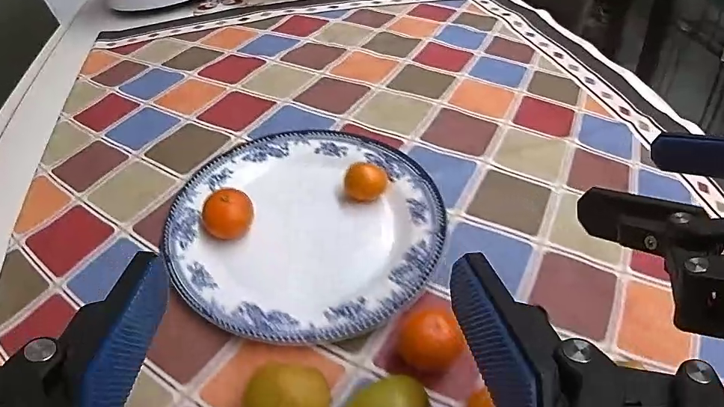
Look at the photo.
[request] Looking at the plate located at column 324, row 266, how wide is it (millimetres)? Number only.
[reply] 212
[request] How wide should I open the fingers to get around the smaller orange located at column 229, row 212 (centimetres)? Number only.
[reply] 3.9
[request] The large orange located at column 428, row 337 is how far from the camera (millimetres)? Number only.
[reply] 238
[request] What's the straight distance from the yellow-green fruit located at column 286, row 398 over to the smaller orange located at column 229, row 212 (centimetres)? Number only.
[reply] 15.6
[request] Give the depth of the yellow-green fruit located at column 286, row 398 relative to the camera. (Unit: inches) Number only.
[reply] 8.0
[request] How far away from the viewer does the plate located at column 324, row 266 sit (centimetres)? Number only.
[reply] 32.1
